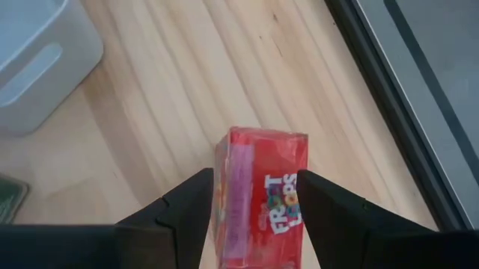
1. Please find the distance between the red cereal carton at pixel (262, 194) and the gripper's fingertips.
Something like 13 mm.
